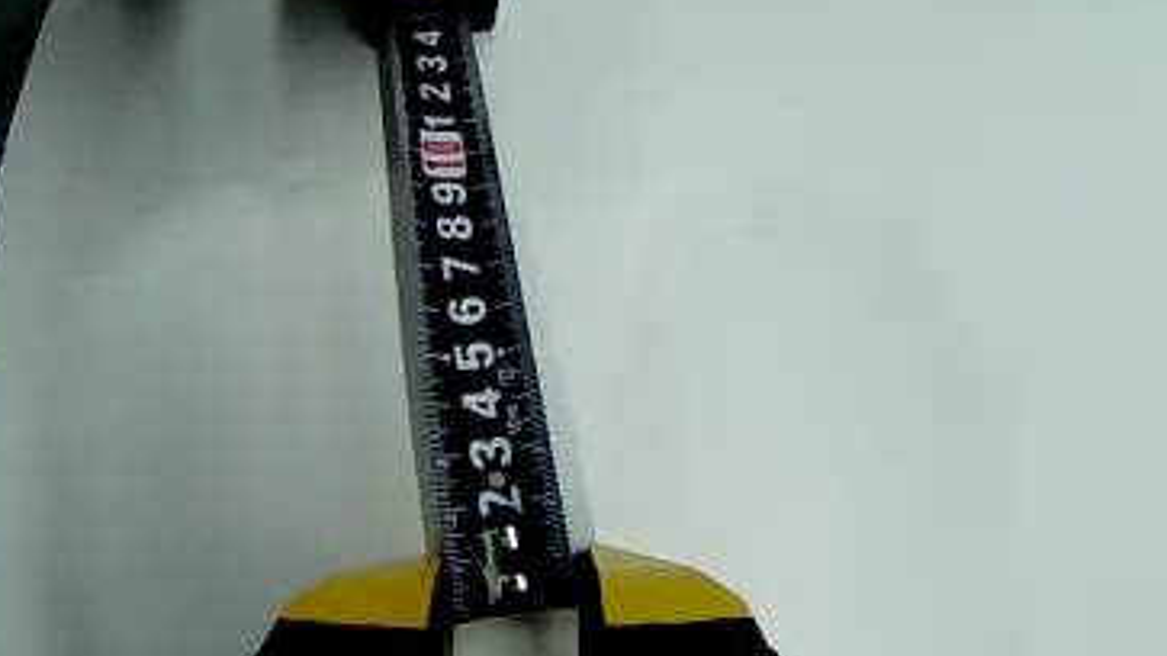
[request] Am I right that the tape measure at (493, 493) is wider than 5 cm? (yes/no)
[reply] No
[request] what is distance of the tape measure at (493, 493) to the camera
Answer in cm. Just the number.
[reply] 11.8
